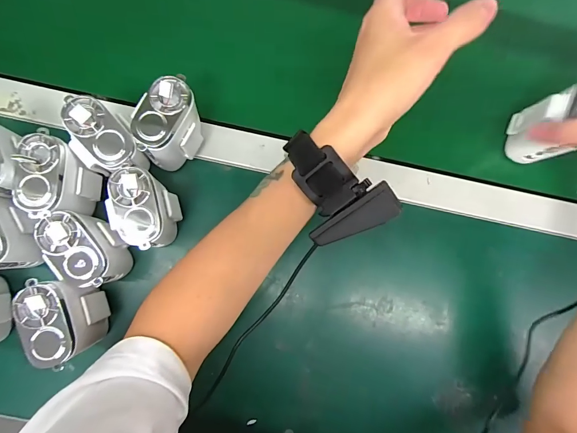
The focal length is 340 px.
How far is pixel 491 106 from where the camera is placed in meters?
0.47

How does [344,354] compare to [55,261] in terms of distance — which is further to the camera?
[344,354]

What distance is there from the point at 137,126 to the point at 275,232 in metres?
0.15

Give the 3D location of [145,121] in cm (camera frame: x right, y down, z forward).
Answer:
(-12.6, -8.3, 29.0)

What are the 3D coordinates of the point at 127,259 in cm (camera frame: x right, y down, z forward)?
(-16.4, 4.4, 33.4)

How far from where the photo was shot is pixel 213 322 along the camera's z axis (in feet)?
0.91

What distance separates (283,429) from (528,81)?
0.49 meters

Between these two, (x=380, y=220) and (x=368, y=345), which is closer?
(x=380, y=220)

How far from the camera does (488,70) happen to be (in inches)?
18.03

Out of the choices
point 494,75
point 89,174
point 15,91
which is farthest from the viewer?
point 494,75

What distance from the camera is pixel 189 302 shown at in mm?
264

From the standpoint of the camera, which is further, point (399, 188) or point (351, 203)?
point (399, 188)

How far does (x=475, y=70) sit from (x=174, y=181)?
1.338 feet

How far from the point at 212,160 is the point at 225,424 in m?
0.28

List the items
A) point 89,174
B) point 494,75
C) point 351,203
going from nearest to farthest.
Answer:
point 351,203
point 89,174
point 494,75

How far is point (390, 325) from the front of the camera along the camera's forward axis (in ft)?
1.25

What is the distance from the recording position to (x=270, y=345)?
0.36 metres

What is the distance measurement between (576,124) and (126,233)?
1.346 feet

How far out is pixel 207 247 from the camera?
27.0 cm

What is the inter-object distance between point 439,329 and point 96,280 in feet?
1.15

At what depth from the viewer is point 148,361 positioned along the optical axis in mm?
247

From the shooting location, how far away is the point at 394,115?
23.6 centimetres

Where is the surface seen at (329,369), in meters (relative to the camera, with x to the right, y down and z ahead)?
(0.042, 0.164, 0.370)
